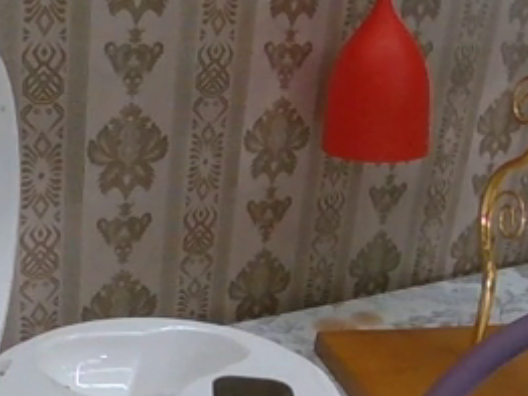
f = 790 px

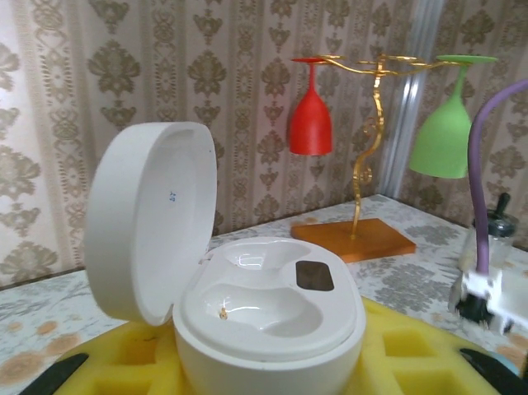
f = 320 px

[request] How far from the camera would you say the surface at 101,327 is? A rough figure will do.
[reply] 39 cm.
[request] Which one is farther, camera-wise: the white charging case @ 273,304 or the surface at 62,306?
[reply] The surface at 62,306.
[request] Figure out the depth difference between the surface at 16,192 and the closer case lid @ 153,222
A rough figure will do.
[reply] 36 cm.
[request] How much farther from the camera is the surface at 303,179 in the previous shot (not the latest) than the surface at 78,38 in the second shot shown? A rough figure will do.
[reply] 30 cm.
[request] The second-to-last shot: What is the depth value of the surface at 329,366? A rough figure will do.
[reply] 64 cm.
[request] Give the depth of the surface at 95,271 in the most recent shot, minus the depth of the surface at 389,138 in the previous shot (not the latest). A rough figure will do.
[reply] -57 cm.
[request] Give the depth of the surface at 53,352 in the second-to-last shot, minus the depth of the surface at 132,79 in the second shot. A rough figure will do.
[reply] -38 cm.
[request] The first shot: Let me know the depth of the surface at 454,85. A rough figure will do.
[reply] 79 cm.
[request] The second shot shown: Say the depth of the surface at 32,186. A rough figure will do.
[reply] 43 cm.
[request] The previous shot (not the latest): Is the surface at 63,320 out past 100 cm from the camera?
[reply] No.
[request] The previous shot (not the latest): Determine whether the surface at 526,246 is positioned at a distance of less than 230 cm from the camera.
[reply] Yes.
